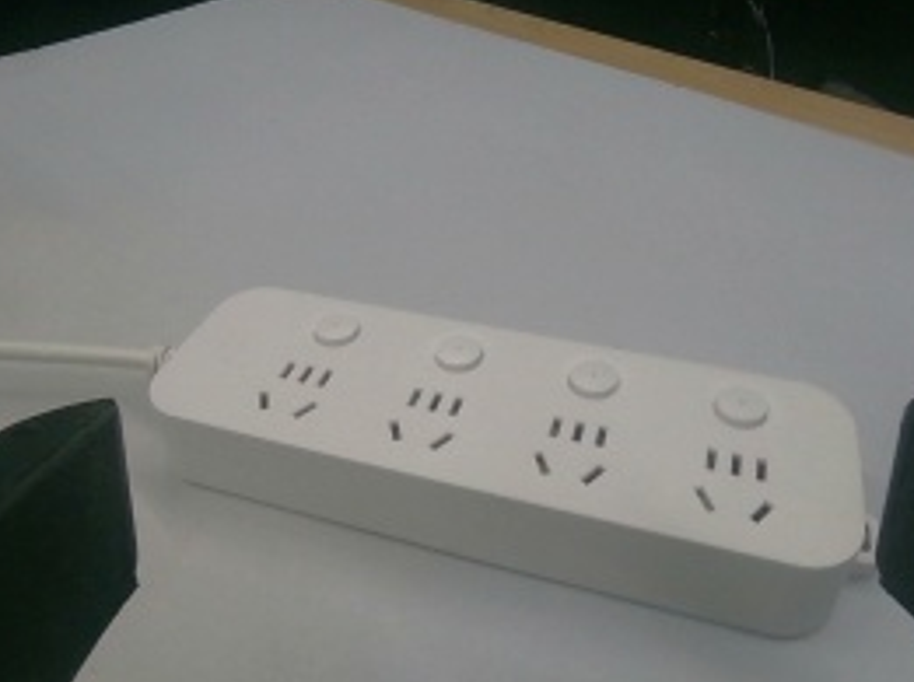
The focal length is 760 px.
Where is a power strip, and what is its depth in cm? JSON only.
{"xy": [639, 477], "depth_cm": 19.6}
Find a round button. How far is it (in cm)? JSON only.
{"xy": [593, 375], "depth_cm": 22.6}
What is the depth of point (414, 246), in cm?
34.3
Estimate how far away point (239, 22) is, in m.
0.610
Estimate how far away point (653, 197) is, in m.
0.369
